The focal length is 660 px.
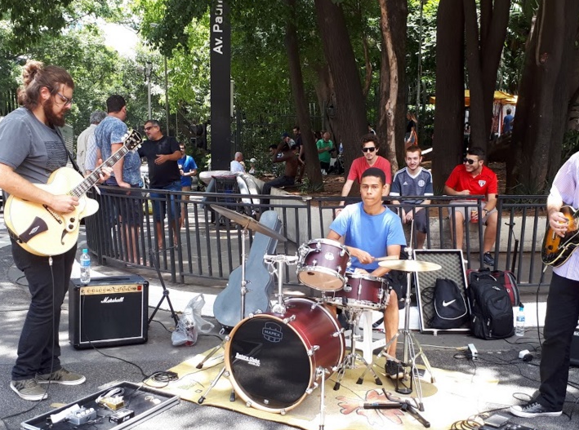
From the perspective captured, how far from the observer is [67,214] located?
4970 millimetres

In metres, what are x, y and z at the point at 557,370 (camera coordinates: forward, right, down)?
(4.71, 1.94, 1.13)

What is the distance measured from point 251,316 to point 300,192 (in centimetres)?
1047

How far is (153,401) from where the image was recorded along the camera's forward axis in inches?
192

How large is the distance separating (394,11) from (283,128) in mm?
12314

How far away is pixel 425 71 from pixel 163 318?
89.3ft

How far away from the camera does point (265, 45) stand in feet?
68.0

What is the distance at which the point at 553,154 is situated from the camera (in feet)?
37.0

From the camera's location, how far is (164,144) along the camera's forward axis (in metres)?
11.2

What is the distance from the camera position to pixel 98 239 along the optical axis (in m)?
9.16

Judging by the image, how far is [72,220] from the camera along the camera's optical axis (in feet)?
16.4

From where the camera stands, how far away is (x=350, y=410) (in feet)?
15.6

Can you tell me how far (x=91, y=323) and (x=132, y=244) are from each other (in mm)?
2601

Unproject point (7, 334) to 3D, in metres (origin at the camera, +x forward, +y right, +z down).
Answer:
(6.55, -2.80, 1.19)

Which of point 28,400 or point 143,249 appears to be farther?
point 143,249

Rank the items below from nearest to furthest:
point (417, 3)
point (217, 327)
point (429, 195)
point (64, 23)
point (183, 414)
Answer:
point (183, 414), point (217, 327), point (429, 195), point (64, 23), point (417, 3)

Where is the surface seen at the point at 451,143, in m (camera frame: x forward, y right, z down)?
(12.22, 2.99, -1.33)

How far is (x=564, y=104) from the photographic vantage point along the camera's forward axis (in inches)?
448

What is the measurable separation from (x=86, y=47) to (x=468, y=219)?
47.3 m

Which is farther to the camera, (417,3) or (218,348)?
(417,3)

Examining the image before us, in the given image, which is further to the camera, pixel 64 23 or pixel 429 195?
pixel 64 23

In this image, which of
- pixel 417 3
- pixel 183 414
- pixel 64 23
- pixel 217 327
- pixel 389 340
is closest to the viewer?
pixel 183 414

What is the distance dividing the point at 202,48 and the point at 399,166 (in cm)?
2606
